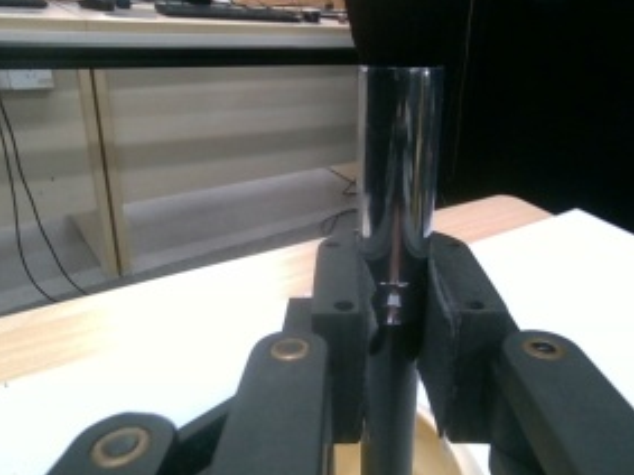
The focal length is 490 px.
the camera and point (36,7) less than 0.63 metres apart? Format: JSON
Answer:
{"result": false}
I need the actual distance from point (173,213) to point (7,3), not the on-screen one. (Unit: m) Format: JSON
Answer:
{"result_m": 0.74}
is point (458,458) further away than 0.08 metres from cam
Format: JSON
Answer:
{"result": true}
